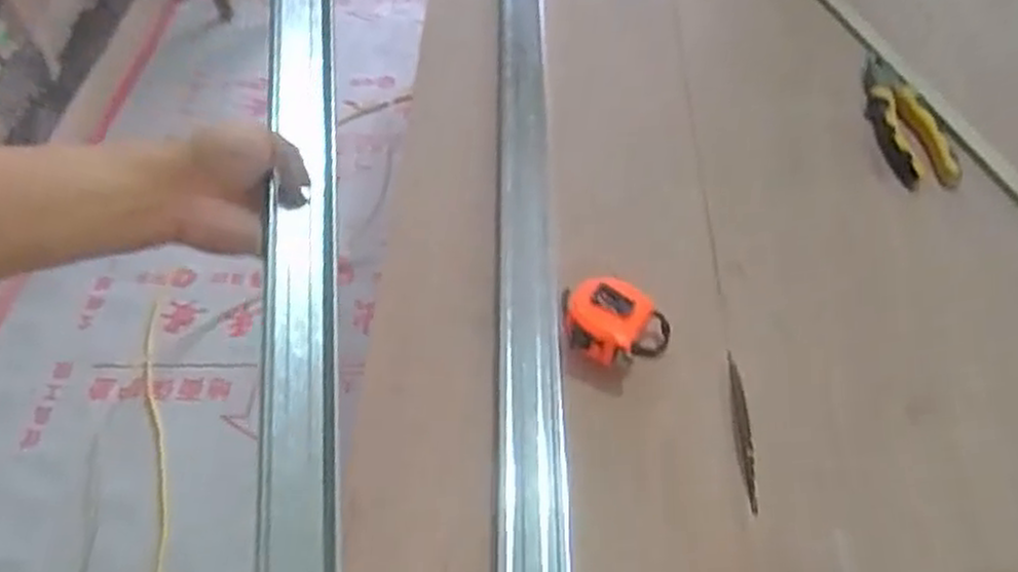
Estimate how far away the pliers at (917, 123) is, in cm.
85.3
